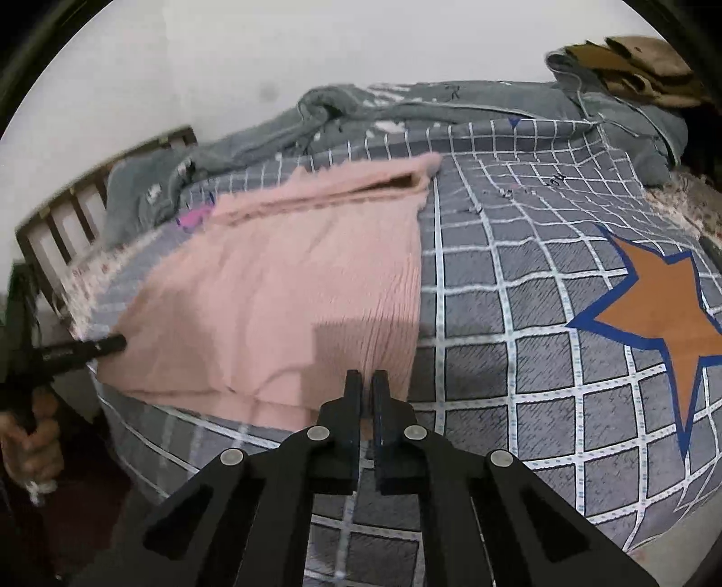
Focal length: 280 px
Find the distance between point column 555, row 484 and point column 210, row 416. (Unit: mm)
about 232 mm
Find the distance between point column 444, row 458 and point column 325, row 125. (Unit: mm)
about 681 mm
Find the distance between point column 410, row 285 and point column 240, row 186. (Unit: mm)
about 580 mm
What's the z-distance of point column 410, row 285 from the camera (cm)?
about 17.7 cm
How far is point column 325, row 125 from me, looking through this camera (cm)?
about 54.7 cm
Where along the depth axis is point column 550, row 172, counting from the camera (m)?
about 0.331 m
